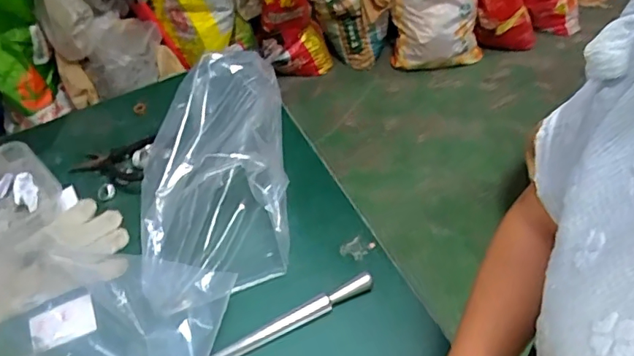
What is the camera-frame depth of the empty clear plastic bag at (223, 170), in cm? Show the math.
Opposite edges: (235, 49), (235, 292)
Actual span parallel to the image plane ≈ 33.3 cm
Span in the image = 292 - 49 = 243 px
Focal length ≈ 520 px
Distance = focal length · actual span / span in the image = 520 · 33.3 / 243 = 71.3 cm
